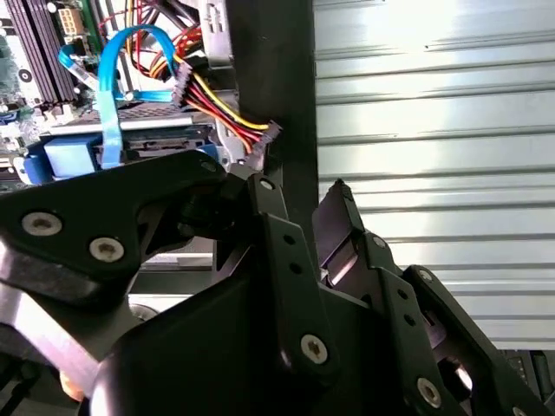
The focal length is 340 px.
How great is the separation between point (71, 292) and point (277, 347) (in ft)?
0.130

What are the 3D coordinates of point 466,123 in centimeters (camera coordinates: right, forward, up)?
(17.8, 32.0, 7.8)

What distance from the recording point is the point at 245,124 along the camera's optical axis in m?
0.153

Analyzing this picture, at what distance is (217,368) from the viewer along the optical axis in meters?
0.061

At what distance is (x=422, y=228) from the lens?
378 mm

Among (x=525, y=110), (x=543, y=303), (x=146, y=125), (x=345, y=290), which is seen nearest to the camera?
(x=345, y=290)

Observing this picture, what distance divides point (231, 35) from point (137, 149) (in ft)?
0.291

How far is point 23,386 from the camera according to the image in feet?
5.649

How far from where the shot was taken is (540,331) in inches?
16.90

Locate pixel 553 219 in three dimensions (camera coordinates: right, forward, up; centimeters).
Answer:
(29.3, 35.8, -1.4)

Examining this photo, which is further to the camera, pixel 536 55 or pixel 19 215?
pixel 536 55

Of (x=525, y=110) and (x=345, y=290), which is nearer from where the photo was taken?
(x=345, y=290)

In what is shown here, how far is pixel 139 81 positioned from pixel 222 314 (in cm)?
31.0

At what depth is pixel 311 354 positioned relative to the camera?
6.4 centimetres

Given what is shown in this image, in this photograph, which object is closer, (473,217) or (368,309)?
(368,309)

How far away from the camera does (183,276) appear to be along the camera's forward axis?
0.686 feet

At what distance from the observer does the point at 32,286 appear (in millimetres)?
63

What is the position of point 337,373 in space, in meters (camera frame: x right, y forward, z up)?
(0.011, 0.064, -0.031)

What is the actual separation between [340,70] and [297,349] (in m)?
0.293

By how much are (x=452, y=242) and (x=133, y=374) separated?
396mm

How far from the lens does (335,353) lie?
0.067m

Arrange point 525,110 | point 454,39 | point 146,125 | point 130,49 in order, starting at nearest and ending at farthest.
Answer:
point 146,125, point 130,49, point 454,39, point 525,110

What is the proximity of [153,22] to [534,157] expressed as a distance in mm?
367
